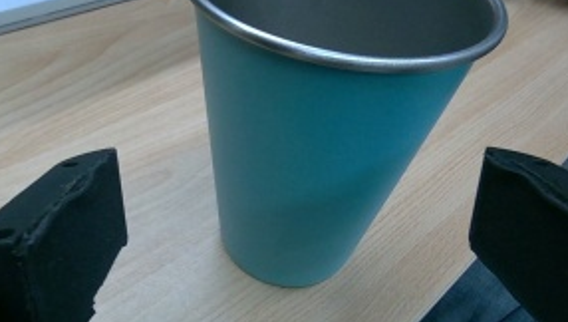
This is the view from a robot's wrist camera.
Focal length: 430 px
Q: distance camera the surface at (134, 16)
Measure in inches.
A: That's 12.4 in.
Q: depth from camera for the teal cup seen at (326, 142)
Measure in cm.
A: Around 11.0 cm.
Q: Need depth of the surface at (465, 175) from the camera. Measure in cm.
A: That's 24.0 cm.
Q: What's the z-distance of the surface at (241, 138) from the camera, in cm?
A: Somewhere near 12.0 cm.
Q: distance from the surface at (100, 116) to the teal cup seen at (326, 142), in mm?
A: The distance is about 170 mm.
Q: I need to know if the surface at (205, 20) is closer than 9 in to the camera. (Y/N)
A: Y
